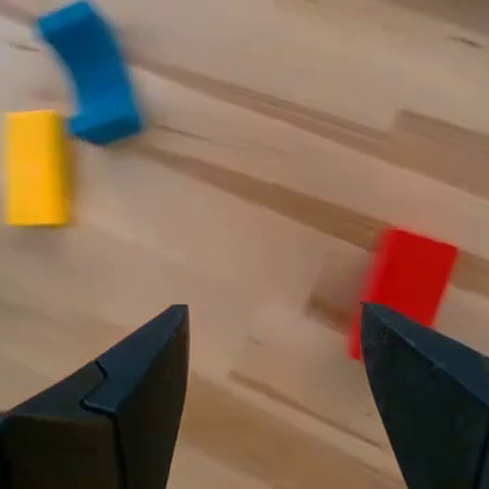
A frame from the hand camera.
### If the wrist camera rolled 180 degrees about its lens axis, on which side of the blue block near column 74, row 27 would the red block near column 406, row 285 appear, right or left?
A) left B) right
A

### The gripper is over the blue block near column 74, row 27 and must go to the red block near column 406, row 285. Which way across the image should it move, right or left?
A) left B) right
B

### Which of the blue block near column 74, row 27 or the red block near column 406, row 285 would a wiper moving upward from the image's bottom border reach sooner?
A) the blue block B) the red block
B

